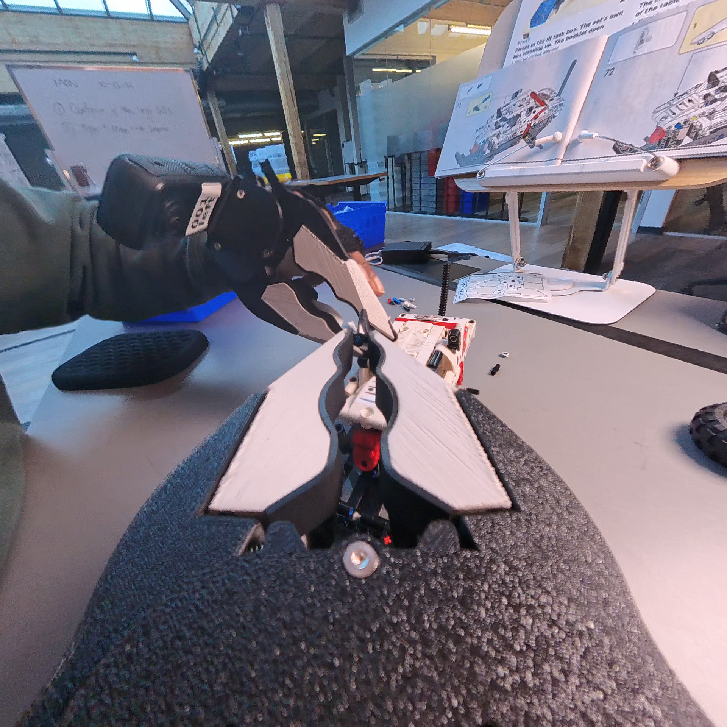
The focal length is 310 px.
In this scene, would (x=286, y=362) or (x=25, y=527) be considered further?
(x=286, y=362)

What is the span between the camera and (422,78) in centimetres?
427.9

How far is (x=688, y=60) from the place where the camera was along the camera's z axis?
0.280m

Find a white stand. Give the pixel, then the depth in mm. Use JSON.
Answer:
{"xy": [583, 173], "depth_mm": 338}

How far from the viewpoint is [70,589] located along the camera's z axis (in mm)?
188

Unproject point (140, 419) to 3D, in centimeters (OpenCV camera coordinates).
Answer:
(-23.5, 5.9, 32.1)

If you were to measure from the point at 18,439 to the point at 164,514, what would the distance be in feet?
1.258

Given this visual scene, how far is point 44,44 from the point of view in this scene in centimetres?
451.1

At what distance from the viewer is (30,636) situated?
16.9 cm

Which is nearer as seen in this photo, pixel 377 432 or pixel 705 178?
pixel 377 432

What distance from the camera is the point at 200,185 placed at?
18.8cm

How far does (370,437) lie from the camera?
7.17 inches

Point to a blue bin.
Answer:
(354, 220)

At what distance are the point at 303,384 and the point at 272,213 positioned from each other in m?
0.166

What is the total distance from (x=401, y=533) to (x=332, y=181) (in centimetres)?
364.9

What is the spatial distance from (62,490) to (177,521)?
0.977ft

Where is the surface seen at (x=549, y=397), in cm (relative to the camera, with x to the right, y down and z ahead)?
(16.9, 3.1, 27.7)

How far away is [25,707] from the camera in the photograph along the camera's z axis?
14.6cm

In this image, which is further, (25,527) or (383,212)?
(383,212)
